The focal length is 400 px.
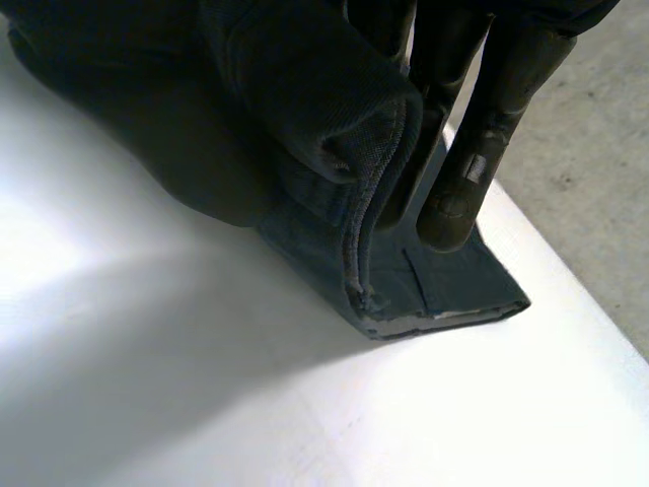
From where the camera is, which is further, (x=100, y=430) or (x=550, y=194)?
(x=550, y=194)

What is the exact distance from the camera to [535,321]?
424 mm

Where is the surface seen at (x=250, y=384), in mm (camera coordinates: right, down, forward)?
(-34, 70, 193)

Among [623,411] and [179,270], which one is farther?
[623,411]

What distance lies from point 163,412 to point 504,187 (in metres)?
0.608

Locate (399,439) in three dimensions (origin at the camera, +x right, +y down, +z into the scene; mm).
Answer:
(44, 113, 226)

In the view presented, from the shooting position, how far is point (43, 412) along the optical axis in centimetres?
14.0

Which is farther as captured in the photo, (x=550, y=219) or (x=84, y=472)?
(x=550, y=219)

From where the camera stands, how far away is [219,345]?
0.195 m

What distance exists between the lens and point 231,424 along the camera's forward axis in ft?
0.582

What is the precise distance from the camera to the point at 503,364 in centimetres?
33.5

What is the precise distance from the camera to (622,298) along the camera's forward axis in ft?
1.851

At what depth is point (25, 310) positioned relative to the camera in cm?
15.5

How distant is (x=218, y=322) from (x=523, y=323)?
0.330m

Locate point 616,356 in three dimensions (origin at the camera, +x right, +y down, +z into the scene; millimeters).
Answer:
(374, 148, 502)

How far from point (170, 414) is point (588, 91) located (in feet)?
2.076

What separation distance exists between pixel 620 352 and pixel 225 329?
0.550m

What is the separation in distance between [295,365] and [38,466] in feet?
0.377

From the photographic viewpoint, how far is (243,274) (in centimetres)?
22.4

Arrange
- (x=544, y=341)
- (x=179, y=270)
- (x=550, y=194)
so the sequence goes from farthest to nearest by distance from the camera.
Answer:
(x=550, y=194)
(x=544, y=341)
(x=179, y=270)

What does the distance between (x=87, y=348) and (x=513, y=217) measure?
0.570 m

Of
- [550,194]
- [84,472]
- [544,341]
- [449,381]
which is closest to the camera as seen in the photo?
[84,472]

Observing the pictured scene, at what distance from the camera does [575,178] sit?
0.570m
